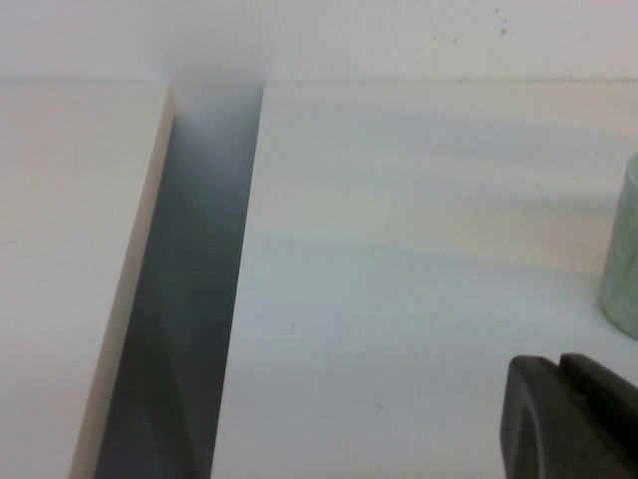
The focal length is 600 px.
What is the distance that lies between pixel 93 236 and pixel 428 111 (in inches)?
11.94

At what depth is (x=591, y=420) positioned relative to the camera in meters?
0.086

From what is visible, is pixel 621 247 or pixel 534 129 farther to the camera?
pixel 534 129

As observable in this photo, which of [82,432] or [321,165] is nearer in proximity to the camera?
[82,432]

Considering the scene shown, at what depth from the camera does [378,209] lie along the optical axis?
45.1cm

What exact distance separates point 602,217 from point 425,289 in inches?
6.09

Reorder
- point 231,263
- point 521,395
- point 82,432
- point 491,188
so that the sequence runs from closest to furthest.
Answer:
point 521,395 → point 82,432 → point 491,188 → point 231,263

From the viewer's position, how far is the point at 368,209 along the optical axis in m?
0.451

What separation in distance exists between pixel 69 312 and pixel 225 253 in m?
0.317

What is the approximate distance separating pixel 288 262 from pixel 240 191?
0.237 metres

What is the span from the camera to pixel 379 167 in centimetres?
48.5

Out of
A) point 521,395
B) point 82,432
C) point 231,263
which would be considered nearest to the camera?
point 521,395

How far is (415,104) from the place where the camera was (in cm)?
54.8

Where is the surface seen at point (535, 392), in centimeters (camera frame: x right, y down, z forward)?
(3.4, 2.3, 9.5)

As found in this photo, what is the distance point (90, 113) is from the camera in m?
0.540

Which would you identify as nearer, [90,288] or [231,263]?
[90,288]

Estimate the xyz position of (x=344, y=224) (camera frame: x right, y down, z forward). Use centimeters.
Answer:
(2.1, -1.7, 44.1)

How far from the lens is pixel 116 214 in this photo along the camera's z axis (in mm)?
444

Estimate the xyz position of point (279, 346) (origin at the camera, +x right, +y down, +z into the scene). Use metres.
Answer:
(-0.022, 0.061, 0.368)

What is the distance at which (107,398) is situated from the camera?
1.174ft

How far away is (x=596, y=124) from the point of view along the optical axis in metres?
0.525

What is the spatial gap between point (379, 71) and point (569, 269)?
24.5 cm

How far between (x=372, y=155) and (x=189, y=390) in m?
0.493
